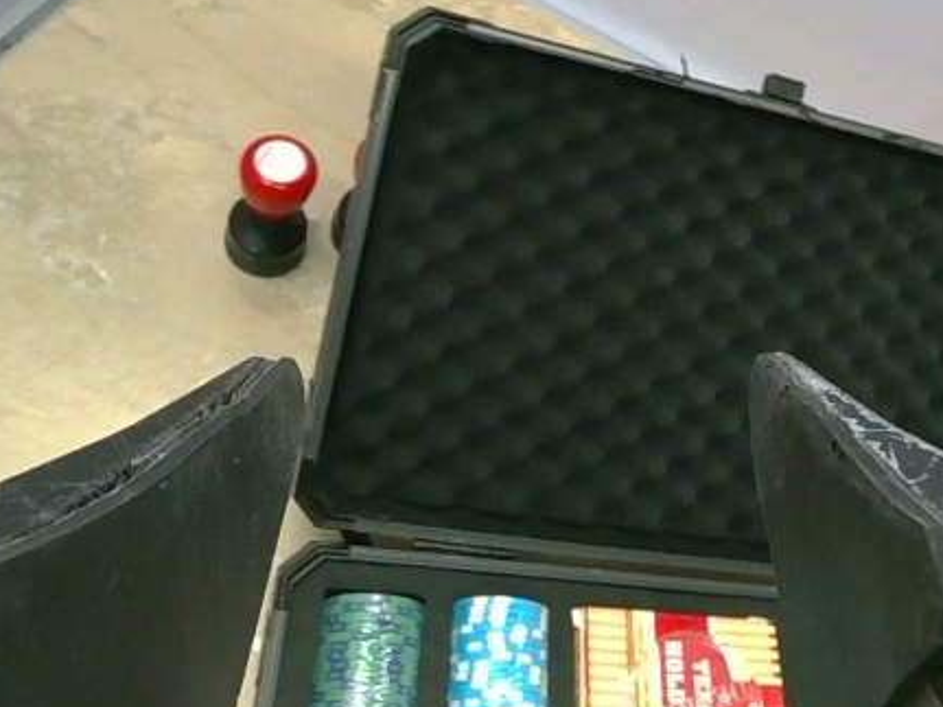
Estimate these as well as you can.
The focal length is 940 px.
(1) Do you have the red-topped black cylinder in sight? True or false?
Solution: true
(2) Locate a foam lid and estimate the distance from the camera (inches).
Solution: x=679, y=296, 16.6in
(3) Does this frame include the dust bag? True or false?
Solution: false
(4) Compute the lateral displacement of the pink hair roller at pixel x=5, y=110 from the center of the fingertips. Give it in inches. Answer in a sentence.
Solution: I can't spot any pink hair roller.
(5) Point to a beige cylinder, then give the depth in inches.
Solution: This image doesn't seem to have a beige cylinder in it.
